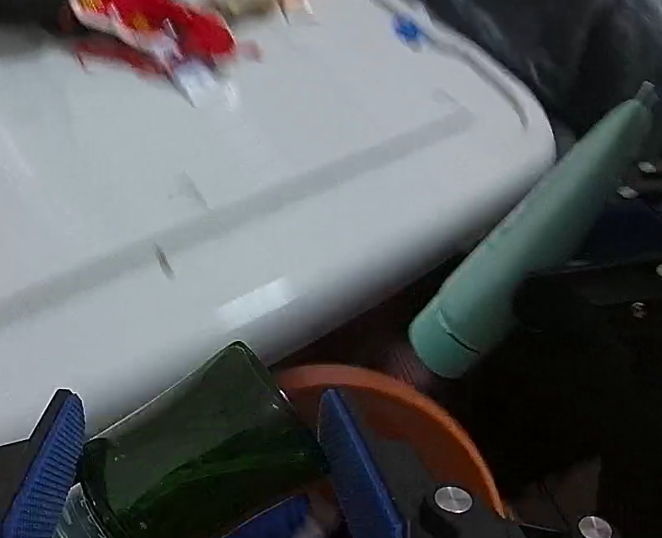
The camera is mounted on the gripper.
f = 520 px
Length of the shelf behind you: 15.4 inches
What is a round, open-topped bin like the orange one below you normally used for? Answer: It is normally used for holding things such as rubbish or other loose items.
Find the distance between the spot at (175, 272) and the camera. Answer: 24.3 cm.
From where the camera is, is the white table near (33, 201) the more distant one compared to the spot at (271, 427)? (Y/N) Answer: Y.
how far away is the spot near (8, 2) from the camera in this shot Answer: 27.5 cm.
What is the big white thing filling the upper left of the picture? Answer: A white table top
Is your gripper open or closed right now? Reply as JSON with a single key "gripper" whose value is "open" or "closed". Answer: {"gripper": "open"}
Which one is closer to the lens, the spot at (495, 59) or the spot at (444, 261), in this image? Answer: The spot at (444, 261).
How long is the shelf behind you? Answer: 15.4 inches
